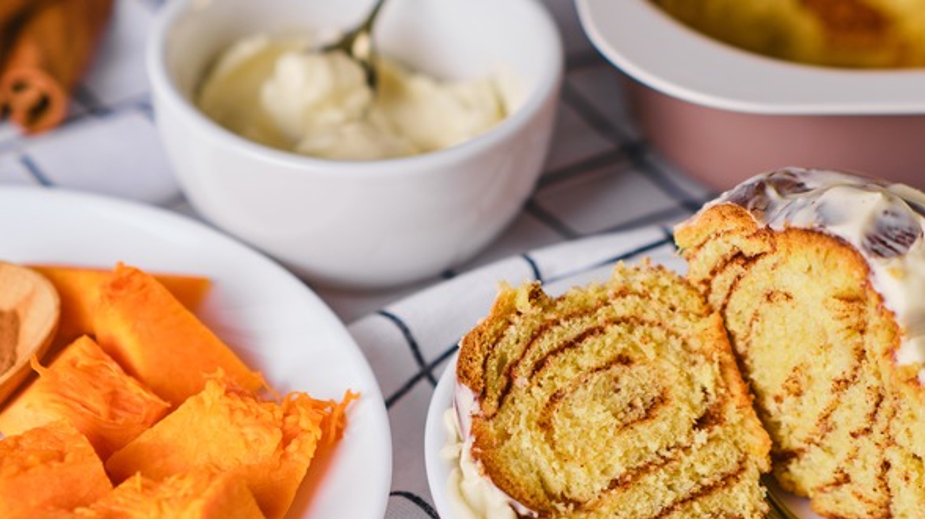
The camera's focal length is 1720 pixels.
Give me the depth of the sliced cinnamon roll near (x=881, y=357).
roughly 33.9 cm
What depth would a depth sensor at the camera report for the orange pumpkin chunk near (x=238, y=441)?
roughly 34.6 cm
